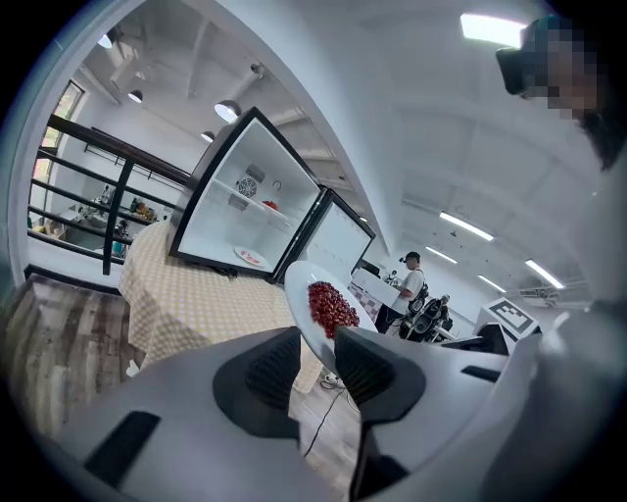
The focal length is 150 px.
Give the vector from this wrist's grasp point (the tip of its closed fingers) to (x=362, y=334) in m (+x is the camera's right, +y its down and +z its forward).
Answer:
(0.024, 0.003, -0.019)

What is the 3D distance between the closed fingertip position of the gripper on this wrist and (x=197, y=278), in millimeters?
445

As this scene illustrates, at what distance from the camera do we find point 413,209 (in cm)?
391.2

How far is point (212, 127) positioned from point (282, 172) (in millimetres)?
5149

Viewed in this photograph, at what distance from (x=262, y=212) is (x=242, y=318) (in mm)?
509

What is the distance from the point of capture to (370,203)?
267.8 centimetres

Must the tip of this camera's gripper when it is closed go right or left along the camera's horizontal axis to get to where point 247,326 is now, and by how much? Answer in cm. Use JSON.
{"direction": "left", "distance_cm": 18.0}

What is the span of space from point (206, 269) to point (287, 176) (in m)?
0.493

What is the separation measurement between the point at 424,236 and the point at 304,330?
20.861ft

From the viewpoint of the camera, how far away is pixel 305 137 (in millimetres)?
3515

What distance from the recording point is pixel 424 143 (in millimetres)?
2030

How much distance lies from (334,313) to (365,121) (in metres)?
2.454

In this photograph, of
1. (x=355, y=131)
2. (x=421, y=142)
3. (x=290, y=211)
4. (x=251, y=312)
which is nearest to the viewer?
(x=251, y=312)

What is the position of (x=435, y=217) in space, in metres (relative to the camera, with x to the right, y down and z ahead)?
(3.489, -0.999, 3.554)

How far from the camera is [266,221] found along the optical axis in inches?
28.47

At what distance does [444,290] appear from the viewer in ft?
14.475

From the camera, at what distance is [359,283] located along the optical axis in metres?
1.909

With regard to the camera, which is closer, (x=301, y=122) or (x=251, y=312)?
(x=251, y=312)

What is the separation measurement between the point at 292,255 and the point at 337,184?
177.97 inches

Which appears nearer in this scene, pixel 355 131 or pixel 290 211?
pixel 290 211

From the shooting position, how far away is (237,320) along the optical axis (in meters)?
0.334

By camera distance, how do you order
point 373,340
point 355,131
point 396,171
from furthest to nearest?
point 396,171 → point 355,131 → point 373,340

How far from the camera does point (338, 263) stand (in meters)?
0.751

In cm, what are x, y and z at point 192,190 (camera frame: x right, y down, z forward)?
(-33.1, -16.4, 31.5)

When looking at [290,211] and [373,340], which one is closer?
[373,340]

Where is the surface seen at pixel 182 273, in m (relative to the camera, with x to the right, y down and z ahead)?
(-0.390, 0.064, 0.348)

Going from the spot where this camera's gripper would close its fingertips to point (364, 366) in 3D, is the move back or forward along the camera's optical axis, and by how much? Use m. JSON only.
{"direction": "back", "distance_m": 0.037}
